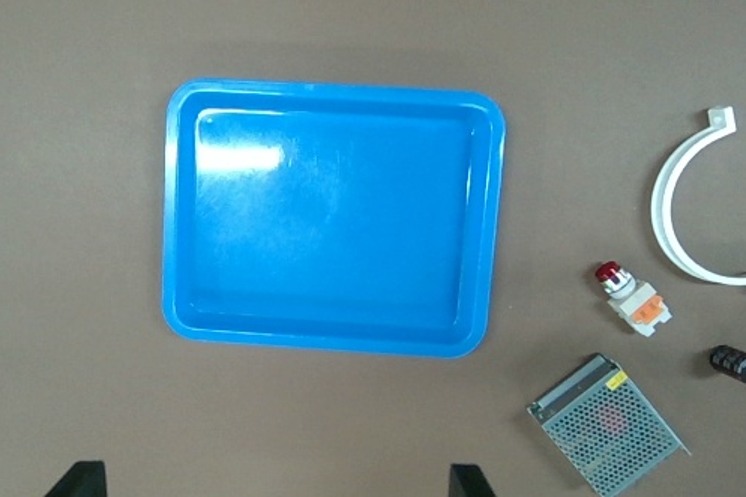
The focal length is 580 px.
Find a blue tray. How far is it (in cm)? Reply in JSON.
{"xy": [330, 209], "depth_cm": 60.7}
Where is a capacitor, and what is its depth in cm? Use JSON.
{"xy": [745, 367], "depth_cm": 56.5}
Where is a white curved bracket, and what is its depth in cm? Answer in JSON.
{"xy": [721, 116], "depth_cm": 55.9}
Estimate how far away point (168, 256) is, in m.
0.60
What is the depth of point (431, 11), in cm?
57.7
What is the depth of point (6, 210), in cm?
62.3
